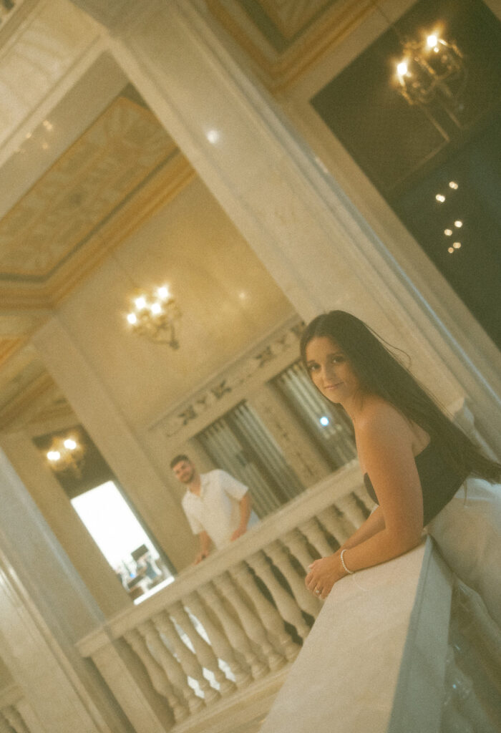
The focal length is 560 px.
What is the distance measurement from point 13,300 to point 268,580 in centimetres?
653

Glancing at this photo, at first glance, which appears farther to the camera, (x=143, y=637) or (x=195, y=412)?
(x=195, y=412)

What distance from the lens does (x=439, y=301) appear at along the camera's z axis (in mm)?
6258

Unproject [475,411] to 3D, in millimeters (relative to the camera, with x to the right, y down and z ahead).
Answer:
(1462, 291, 3633)

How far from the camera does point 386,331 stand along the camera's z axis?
12.3ft

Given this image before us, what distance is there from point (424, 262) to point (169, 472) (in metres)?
4.72

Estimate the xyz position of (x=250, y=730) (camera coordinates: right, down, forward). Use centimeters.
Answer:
(0, 215, 331)

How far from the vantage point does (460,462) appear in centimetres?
169

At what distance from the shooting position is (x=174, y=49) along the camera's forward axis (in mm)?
4199

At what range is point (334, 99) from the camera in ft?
21.1

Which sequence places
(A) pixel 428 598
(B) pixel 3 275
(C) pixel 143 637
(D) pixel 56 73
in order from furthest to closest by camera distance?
(B) pixel 3 275 > (D) pixel 56 73 > (C) pixel 143 637 > (A) pixel 428 598

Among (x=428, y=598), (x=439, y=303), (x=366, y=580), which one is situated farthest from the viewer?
(x=439, y=303)

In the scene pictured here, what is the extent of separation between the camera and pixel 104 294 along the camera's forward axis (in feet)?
28.9

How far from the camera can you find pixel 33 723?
4.20 m

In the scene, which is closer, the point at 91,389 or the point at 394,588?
the point at 394,588

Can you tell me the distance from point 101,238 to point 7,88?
135 inches

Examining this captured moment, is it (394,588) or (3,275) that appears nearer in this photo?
(394,588)

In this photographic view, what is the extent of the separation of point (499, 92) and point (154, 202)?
4744 mm

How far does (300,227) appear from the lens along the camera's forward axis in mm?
3910

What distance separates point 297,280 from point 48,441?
11.0m

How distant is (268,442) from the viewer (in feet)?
27.5

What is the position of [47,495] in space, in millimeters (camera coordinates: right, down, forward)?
(-4371, 2783, 12047)

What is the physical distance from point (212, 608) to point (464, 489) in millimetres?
2399
